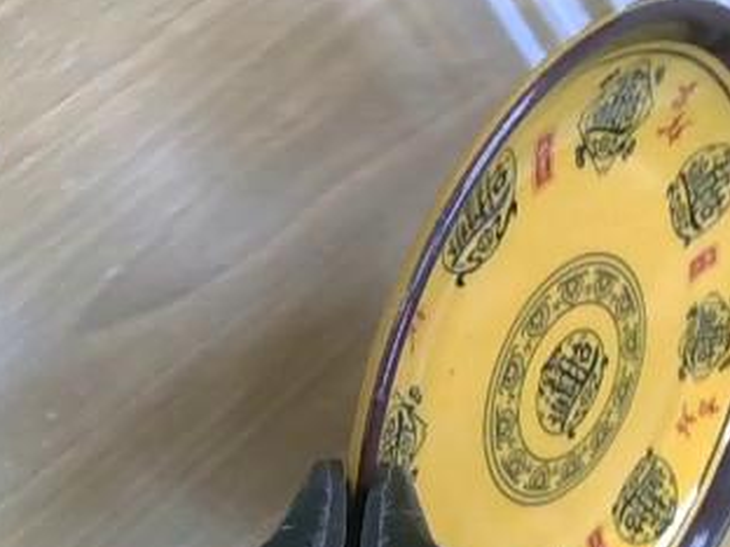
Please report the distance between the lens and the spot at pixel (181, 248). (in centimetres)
27.9 centimetres from the camera.

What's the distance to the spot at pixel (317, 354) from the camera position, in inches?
Close to 11.4 inches.

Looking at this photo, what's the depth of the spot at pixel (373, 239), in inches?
Roughly 11.9 inches from the viewpoint.

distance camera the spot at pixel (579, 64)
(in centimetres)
About 15.1 centimetres.

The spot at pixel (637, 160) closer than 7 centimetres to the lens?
no

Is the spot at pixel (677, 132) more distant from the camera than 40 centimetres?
no

